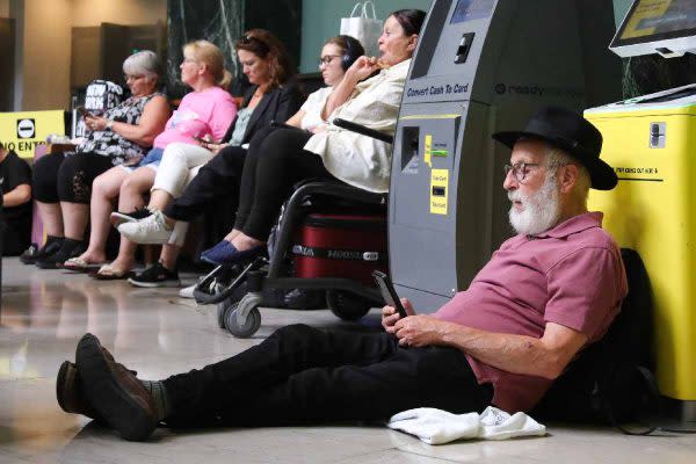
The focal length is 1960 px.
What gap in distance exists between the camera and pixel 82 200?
11.0m

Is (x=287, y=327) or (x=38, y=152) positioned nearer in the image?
(x=287, y=327)

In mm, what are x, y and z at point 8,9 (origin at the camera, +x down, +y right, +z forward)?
(-2109, -3221, 18609)

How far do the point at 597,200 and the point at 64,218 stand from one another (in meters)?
6.57

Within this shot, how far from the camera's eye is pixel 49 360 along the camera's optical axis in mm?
5873

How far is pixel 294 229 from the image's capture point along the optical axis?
23.7 feet

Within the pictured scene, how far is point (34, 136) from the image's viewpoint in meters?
13.5

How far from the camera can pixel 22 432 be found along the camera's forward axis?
424 centimetres

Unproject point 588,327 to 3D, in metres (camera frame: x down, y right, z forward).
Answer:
(0.20, 0.51, 4.18)

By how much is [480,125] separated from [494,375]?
1.95 metres

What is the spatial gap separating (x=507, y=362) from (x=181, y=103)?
6374 mm

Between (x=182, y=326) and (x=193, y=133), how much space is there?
296 centimetres

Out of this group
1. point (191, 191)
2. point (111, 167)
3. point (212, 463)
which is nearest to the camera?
point (212, 463)

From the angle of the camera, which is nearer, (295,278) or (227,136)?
(295,278)

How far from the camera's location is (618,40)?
5444mm

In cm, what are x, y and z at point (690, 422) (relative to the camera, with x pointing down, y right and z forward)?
(44, 79, 454)

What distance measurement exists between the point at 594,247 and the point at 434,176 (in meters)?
2.09

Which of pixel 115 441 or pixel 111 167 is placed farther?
pixel 111 167

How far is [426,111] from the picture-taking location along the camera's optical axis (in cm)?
642

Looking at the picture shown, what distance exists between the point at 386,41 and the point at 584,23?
129 cm

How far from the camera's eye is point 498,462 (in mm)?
3897

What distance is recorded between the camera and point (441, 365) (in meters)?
4.24

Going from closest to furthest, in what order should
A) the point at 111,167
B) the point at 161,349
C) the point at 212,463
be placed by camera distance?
the point at 212,463 < the point at 161,349 < the point at 111,167
